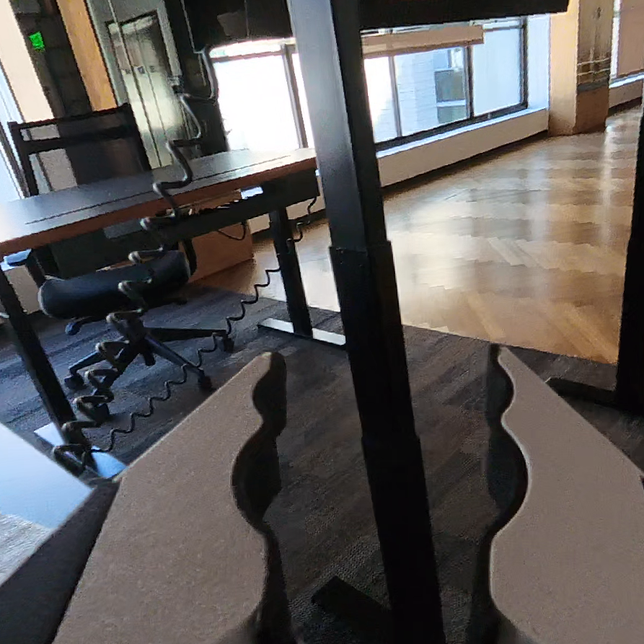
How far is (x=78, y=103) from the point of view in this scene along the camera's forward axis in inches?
129.61

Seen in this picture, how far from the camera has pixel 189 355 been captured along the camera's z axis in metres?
2.62

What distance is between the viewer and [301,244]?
4.32 meters

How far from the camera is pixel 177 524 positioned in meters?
0.08

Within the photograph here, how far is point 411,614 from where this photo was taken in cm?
93.0

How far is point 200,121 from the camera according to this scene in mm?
3482

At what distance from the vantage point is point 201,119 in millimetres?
3668
